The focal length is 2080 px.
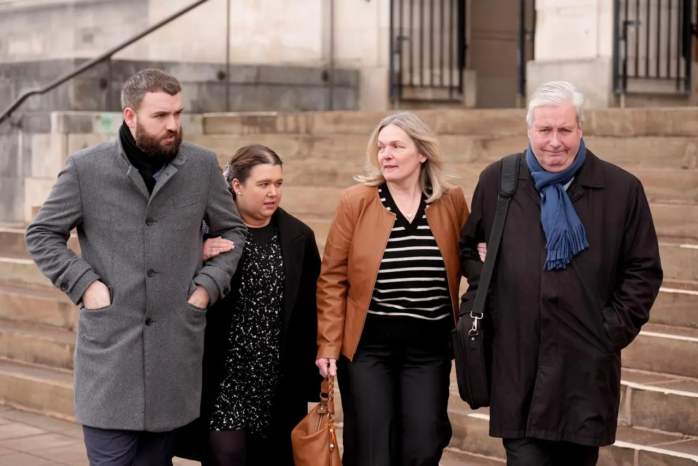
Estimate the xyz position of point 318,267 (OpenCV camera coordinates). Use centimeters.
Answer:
(-13, 15, 891)

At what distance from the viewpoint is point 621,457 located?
1003 cm

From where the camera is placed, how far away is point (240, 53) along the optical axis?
78.8 ft

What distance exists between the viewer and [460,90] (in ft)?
78.0

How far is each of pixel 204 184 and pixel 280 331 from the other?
0.97 m

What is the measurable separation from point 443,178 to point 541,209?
45.9 inches

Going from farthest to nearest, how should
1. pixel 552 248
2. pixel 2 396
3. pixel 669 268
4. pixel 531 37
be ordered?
pixel 531 37 > pixel 2 396 > pixel 669 268 > pixel 552 248

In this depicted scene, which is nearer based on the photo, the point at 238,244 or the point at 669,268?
the point at 238,244

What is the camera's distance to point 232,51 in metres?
24.0

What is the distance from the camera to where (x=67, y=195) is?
24.5 ft

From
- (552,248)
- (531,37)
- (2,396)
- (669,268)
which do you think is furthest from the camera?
(531,37)

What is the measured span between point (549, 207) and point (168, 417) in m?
1.59

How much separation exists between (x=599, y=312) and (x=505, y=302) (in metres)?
0.37

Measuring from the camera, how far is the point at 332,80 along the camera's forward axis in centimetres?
2310

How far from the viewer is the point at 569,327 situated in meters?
7.38

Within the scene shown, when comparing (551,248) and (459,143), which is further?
(459,143)

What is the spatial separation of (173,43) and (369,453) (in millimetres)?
16355

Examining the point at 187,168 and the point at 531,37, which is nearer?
the point at 187,168

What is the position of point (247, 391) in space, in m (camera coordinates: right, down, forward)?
(-0.42, 0.65, 8.56)

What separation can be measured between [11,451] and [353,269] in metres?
4.77

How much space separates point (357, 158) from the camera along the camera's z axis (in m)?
17.7

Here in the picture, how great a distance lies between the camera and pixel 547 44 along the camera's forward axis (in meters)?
20.0

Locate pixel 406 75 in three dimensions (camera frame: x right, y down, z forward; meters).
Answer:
(0.64, -1.75, 23.09)
